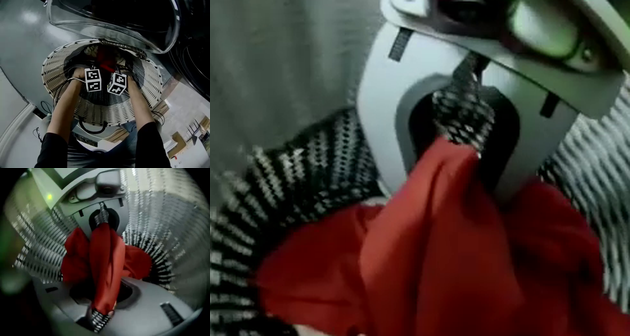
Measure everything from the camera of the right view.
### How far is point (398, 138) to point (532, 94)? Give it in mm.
64 mm

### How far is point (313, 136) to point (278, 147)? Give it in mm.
36 mm

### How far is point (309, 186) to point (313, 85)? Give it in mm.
106 mm

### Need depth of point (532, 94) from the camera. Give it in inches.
2.9 in

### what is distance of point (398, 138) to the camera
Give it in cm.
10.1 cm

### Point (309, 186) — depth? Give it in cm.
20.9 cm

